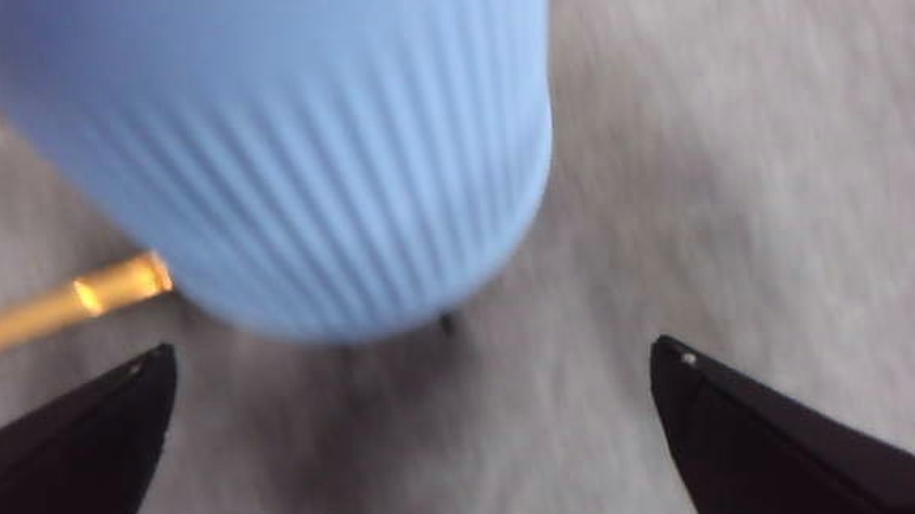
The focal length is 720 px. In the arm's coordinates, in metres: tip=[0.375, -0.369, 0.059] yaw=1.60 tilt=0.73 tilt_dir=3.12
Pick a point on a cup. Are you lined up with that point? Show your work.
Cup: at (261, 74)
Going straight down, the gripper lands at: (408, 391)
Error right in the picture ≈ -0.018 m
Error up in the picture ≈ 0.016 m
Picture right, in the arm's axes = (cos(yaw), sin(yaw)) = (cos(1.60), sin(1.60)) = (-0.029, 1.000)
Picture up, in the arm's axes = (-sin(yaw), cos(yaw)) = (-1.000, -0.029)
Move = error right · picture right + error up · picture up = -0.018 · (-0.029, 1.000) + 0.016 · (-1.000, -0.029) = (-0.015, -0.018) m
Target = tip + move = (0.375, -0.369) + (-0.015, -0.018) = (0.360, -0.387) m
Distance to move = √((-0.015)² + (-0.018)²) = 0.023 m
Lined up (within 0.02 m)? 0.023 ≥ 0.02, so no
